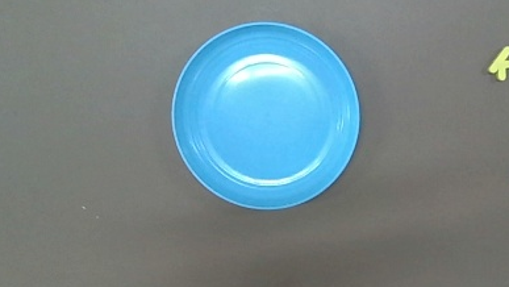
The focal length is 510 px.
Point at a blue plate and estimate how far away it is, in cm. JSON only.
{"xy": [265, 99], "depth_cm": 55.4}
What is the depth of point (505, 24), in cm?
55.5
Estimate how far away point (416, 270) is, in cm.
59.8
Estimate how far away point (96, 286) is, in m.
0.588
